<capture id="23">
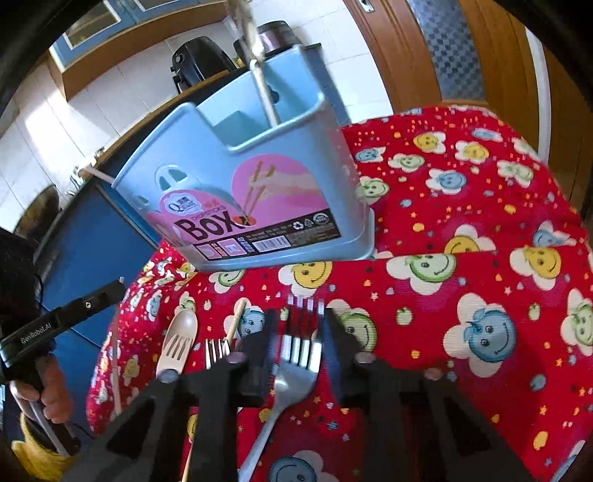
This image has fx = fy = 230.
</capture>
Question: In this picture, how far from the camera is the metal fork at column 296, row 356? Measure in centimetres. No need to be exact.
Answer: ~12 cm.

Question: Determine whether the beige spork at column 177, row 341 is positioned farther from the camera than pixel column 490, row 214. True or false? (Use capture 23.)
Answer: True.

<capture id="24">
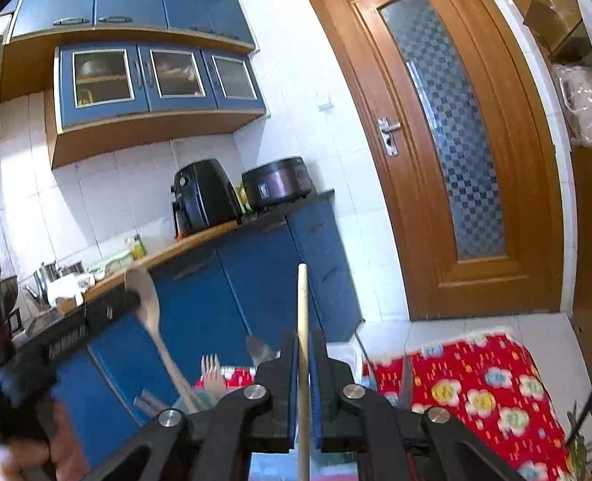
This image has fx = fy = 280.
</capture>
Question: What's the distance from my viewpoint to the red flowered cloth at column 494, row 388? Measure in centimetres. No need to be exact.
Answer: ~24 cm.

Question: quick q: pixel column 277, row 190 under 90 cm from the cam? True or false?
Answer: False.

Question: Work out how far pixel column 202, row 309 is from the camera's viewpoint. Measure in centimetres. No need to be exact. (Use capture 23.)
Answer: ~17 cm.

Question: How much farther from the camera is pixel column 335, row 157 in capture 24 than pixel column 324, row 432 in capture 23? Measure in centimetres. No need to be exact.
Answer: 126 cm.

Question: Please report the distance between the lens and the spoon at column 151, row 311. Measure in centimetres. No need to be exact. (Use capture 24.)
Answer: ~21 cm.

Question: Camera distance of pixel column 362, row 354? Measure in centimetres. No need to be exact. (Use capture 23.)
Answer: ~8 cm.

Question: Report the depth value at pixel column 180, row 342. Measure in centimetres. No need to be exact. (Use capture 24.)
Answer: ~67 cm.

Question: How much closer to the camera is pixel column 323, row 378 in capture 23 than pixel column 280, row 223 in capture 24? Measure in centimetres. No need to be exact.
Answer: 97 cm.

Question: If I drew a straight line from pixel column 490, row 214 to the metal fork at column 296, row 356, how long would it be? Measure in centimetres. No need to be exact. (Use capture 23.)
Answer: ~16 cm.

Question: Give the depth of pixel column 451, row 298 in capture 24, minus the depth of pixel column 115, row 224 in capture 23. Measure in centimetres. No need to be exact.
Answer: 73 cm.

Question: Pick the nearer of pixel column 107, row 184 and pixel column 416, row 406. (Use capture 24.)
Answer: Pixel column 416, row 406.

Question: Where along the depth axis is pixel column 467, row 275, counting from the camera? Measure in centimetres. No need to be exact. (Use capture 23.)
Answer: ~9 cm.

